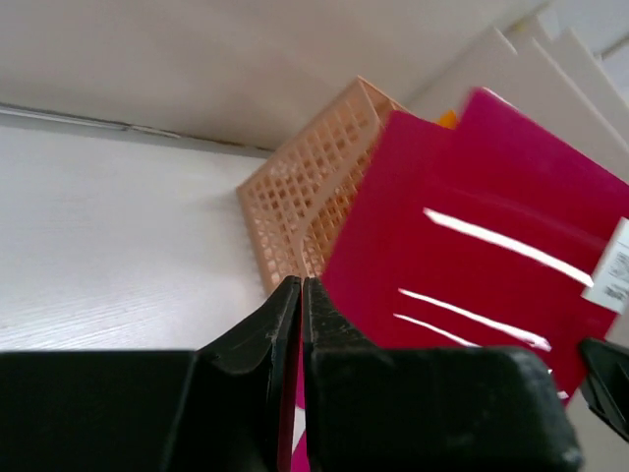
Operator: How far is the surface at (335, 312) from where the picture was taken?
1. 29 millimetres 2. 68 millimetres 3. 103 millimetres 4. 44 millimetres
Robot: 3.
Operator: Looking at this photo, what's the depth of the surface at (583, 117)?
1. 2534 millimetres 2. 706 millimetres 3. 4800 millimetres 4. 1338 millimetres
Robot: 2.
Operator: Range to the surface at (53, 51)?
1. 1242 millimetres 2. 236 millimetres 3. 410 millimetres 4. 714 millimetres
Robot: 3.
